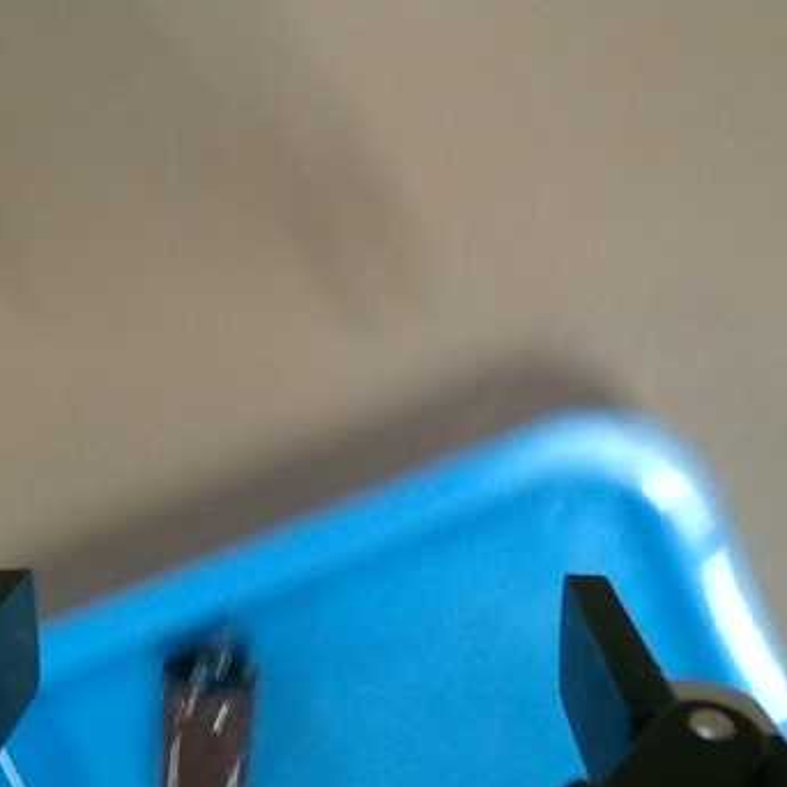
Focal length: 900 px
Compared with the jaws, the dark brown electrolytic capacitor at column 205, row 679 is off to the left.
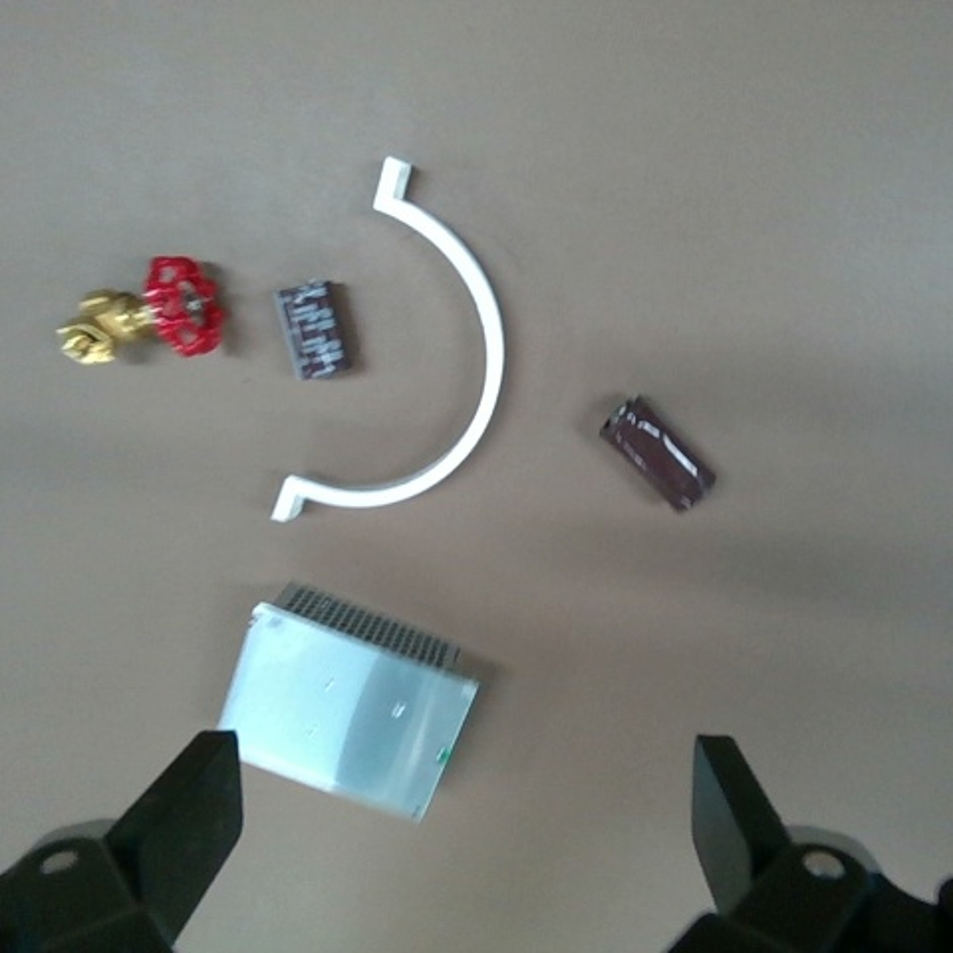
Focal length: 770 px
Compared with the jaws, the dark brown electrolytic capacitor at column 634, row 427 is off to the right.
